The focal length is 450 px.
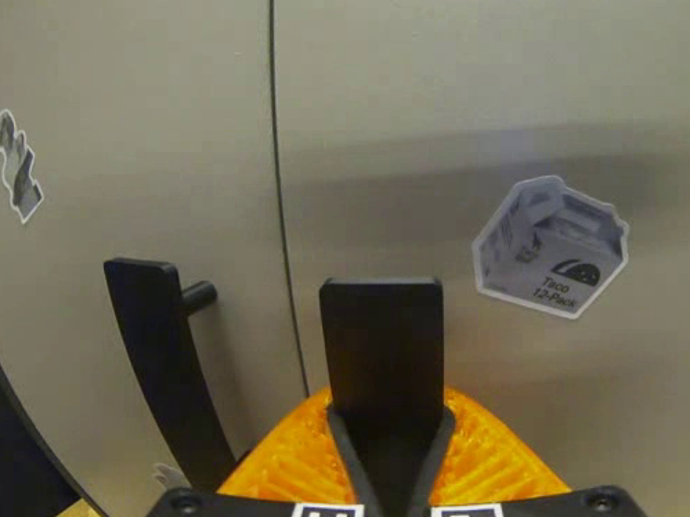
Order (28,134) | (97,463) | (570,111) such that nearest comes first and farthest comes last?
(570,111) → (28,134) → (97,463)

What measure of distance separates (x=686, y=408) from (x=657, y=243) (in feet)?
0.28

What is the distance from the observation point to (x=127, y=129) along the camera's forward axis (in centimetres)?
14.7

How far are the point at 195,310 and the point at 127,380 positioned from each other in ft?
0.28

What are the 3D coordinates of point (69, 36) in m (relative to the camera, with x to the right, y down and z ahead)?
(-0.127, -0.103, 0.144)

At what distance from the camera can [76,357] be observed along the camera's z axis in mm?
196

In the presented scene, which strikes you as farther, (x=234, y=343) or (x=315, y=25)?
(x=234, y=343)

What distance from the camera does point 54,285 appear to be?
0.602 feet

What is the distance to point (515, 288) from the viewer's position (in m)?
0.13

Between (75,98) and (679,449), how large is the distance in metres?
0.31

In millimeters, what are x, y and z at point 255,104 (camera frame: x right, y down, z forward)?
(-30, -55, 131)

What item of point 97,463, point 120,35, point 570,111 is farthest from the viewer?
point 97,463

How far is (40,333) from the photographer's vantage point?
20.1cm

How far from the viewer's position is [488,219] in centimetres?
12.3

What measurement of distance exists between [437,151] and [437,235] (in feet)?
0.09

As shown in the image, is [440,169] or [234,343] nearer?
[440,169]

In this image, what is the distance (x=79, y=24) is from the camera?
141mm

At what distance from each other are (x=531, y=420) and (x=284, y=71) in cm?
16.2

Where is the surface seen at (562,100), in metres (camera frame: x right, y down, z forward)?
(0.061, -0.050, 0.106)

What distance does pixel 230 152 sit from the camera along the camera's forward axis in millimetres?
138

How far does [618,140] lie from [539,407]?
10.6 cm

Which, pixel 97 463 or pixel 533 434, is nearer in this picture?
pixel 533 434

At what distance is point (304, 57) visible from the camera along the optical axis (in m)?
0.12
